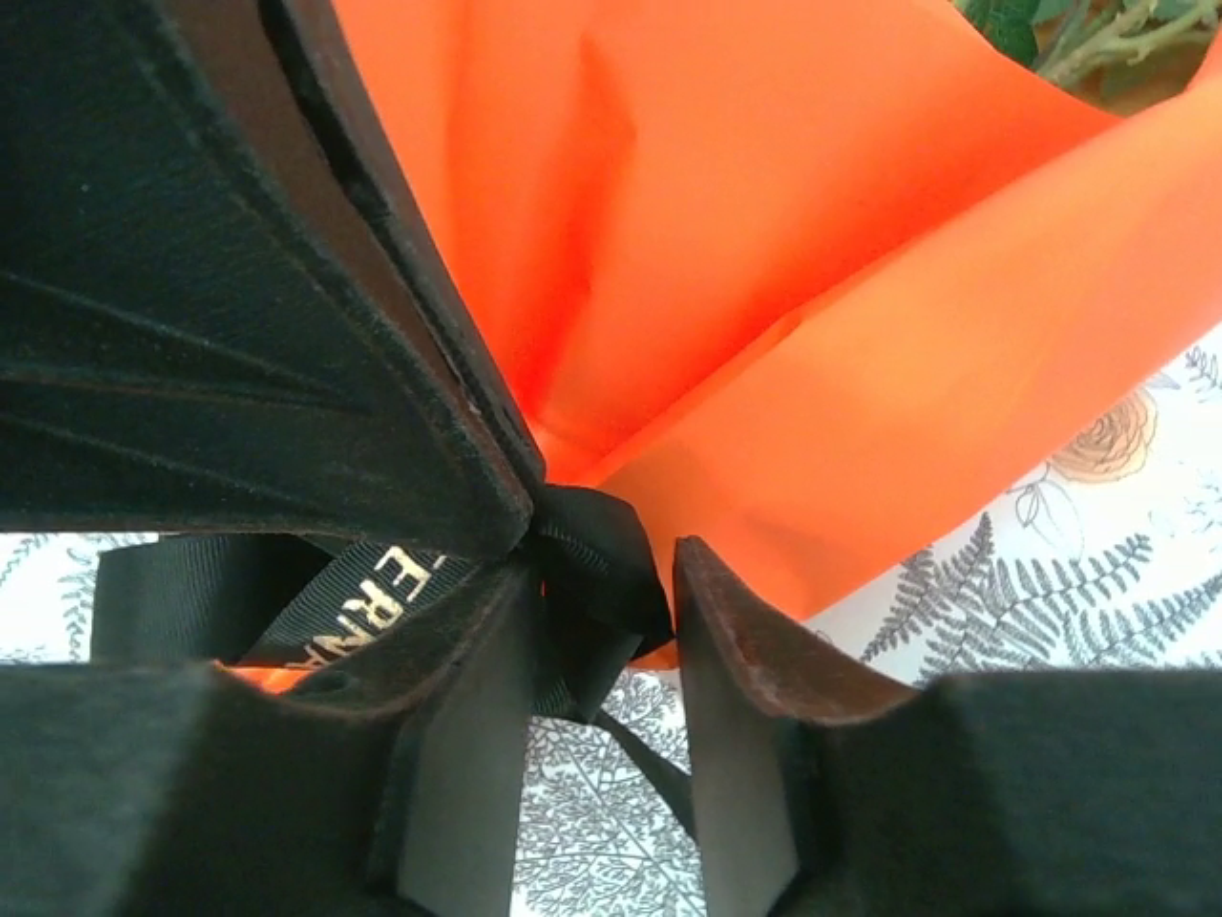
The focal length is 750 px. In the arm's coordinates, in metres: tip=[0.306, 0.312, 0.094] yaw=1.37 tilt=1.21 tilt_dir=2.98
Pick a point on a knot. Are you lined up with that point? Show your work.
Knot: pixel (583, 612)
Where the gripper would land if it went straight down: (606, 552)
Gap right in the image ~ -0.002 m
Gap up in the image ~ -0.014 m
Image right, in the arm's axes = (cos(yaw), sin(yaw)) = (cos(1.37), sin(1.37)) = (0.199, 0.980)
Image up, in the arm's axes = (-sin(yaw), cos(yaw)) = (-0.980, 0.199)
Move = gap right * image right + gap up * image up = -0.002 * (0.199, 0.980) + (-0.014) * (-0.980, 0.199) = (0.013, -0.005) m
Goal = tip + move = (0.306, 0.312) + (0.013, -0.005) = (0.319, 0.307) m
Distance to move = sqrt(0.013**2 + (-0.005)**2) = 0.014 m
Lined up (within 0.02 m)? 0.014 < 0.02, so yes
